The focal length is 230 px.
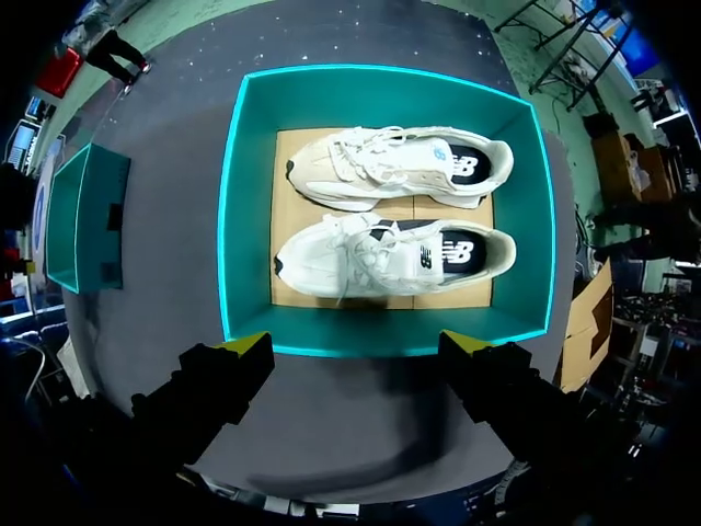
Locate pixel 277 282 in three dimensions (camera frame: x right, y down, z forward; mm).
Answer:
(-113, 44, 322)

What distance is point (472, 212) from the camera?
1.095 ft

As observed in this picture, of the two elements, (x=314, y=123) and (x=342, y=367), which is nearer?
(x=314, y=123)

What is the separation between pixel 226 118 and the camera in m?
0.32

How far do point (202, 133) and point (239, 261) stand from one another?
30.0cm

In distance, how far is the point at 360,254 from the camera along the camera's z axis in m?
0.24

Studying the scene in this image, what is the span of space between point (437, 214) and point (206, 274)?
1.257ft

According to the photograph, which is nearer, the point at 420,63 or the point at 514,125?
the point at 514,125

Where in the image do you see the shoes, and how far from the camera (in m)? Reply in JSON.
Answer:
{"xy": [318, 261], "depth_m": 0.262}

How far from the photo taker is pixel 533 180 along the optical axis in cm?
22.7

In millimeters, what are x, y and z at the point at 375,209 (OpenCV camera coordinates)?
(28, -61, 330)

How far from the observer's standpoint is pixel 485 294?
33.5 cm

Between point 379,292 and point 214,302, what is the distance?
279mm

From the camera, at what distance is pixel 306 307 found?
0.33 meters

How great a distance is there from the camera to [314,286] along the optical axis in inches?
10.42

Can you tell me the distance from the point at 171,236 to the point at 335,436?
1.587 ft

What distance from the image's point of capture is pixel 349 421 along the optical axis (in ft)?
1.11

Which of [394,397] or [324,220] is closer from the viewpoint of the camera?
[324,220]
